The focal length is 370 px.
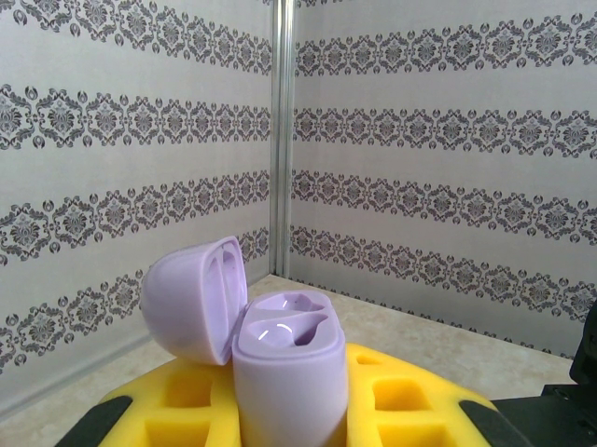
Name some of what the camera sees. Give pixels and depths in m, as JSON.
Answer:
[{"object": "open purple case", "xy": [287, 358], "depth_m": 0.057}]

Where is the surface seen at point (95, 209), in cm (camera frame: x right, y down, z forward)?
(-27.6, -2.3, 51.1)

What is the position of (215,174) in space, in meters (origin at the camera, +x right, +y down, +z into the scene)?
(-0.145, -0.099, 0.700)

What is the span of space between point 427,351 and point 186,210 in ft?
1.532

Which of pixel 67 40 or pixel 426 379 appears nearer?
pixel 426 379

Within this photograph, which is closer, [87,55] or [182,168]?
[87,55]

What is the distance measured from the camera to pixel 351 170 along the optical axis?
76.9 centimetres

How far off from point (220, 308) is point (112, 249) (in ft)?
1.761

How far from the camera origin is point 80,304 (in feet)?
1.684

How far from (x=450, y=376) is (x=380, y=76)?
0.532 m

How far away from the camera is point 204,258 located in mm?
67

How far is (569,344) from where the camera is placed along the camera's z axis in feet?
2.026

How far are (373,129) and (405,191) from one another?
0.448ft

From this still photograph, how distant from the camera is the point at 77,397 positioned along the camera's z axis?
45.7cm

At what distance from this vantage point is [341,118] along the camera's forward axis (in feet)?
2.475

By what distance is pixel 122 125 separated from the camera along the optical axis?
1.723 feet

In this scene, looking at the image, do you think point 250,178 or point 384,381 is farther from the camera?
point 250,178

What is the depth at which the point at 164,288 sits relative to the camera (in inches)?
2.49
